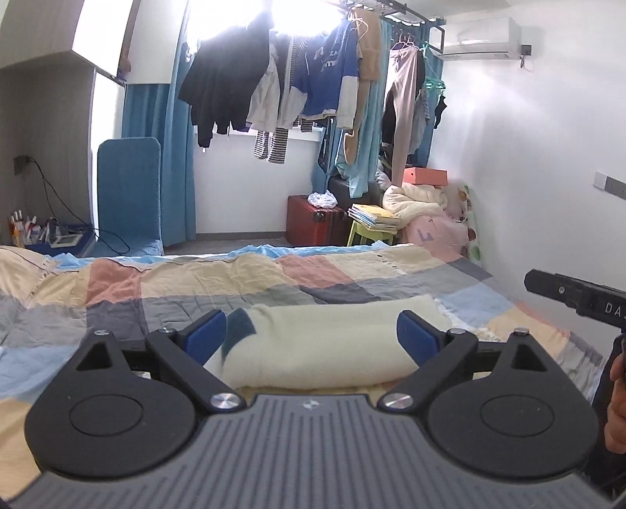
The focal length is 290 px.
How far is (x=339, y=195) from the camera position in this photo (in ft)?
7.802

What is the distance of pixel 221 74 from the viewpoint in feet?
3.989

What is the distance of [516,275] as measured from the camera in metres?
1.710

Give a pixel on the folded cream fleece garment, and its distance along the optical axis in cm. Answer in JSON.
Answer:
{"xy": [333, 345], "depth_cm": 52.7}

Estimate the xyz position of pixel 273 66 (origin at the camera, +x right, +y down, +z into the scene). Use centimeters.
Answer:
(-25.1, -110.8, 158.5)

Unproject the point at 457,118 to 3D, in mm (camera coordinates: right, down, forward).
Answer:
(1212, -1069, 2108)

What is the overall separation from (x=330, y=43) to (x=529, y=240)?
1789 millimetres

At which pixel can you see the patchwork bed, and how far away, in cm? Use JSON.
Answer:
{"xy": [164, 282], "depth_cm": 76.8}

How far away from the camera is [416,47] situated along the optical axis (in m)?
1.518

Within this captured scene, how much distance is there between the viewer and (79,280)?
0.629 m

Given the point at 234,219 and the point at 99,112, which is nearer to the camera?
the point at 99,112

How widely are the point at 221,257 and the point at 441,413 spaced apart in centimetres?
96.8

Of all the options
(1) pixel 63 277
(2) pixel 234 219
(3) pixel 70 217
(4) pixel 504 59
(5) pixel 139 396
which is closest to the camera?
(5) pixel 139 396

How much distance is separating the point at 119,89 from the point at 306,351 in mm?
2035

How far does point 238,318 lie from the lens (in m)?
0.555

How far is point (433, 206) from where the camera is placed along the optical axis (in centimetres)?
194.2

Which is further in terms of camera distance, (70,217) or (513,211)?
(513,211)

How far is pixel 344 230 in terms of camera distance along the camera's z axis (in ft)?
7.487

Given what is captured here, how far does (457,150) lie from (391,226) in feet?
3.228
